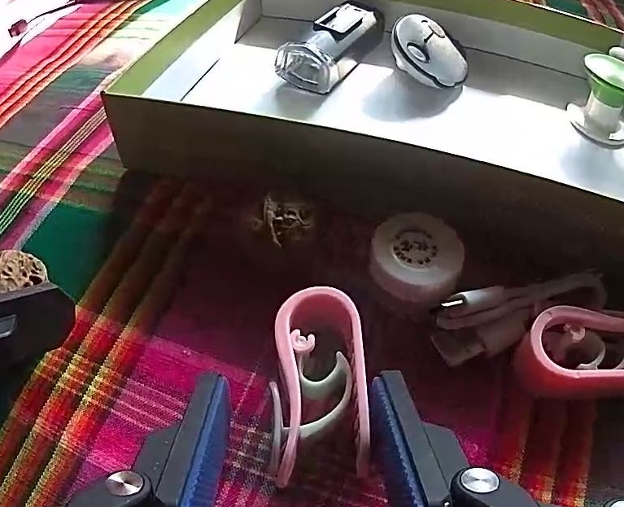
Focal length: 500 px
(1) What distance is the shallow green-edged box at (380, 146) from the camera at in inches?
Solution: 5.5 in
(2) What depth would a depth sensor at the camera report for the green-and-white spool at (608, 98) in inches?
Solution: 7.4 in
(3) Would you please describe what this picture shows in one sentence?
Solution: A gripper with two dark, blue-padded fingers is positioned around a pink clip on a colourful plaid cloth, with a cable and other small items nearby and a shallow box holding several objects behind them.
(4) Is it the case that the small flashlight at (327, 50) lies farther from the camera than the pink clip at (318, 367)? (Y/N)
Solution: Y
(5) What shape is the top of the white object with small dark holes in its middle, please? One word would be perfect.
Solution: Round
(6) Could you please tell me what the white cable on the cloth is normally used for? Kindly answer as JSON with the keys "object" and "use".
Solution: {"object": "white cable", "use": "charging or connecting electronic devices"}
